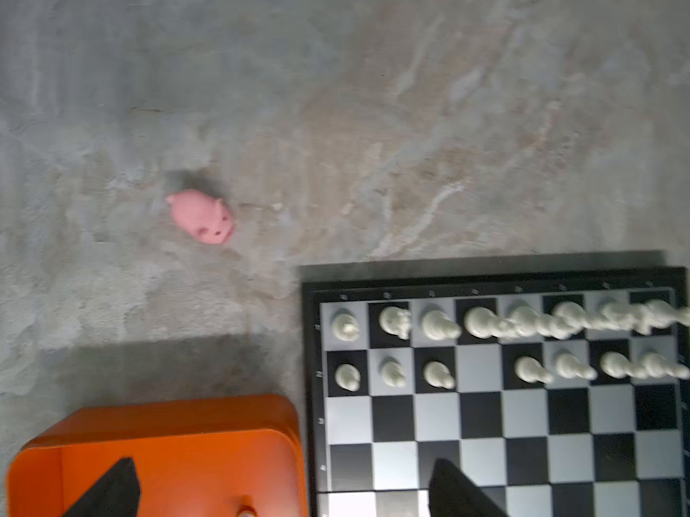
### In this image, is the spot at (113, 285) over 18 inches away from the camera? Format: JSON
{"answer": false}

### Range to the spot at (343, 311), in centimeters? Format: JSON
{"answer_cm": 27}

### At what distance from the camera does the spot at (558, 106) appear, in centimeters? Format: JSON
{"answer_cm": 32}

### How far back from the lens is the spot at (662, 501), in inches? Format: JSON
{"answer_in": 12}

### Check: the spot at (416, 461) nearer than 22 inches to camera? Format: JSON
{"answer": true}

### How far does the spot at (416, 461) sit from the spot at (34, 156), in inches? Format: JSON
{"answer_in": 14}

